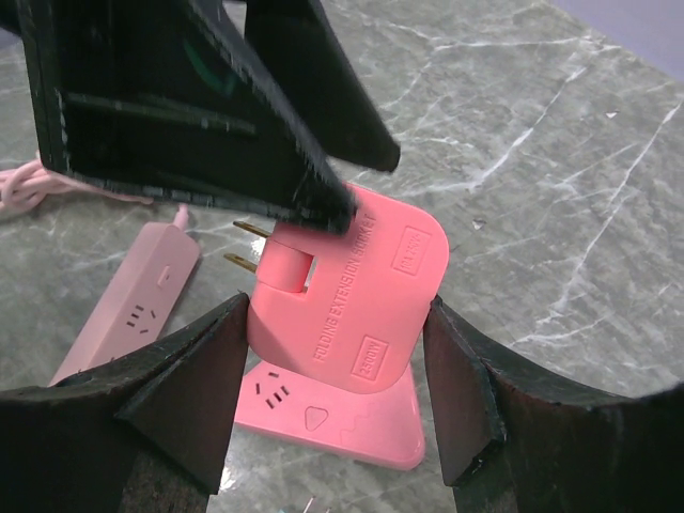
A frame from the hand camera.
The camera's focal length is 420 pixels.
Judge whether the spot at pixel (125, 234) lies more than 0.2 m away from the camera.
Yes
